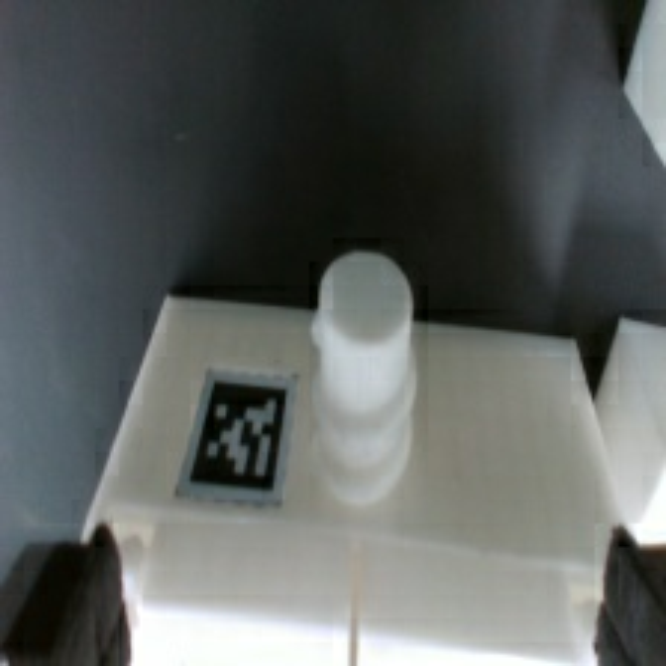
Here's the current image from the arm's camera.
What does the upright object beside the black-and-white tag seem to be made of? White plastic
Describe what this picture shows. A white block with a rounded white post and a black-and-white square-patterned tag on top sits on a dark surface, with dark gripper fingers at the lower corners and other white pieces at the right edge.
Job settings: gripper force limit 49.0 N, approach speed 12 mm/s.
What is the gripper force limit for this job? The gripper force limit is 49.0 N.
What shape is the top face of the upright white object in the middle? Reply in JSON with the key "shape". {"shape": "round"}
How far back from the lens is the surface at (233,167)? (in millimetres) 128 millimetres, roughly.
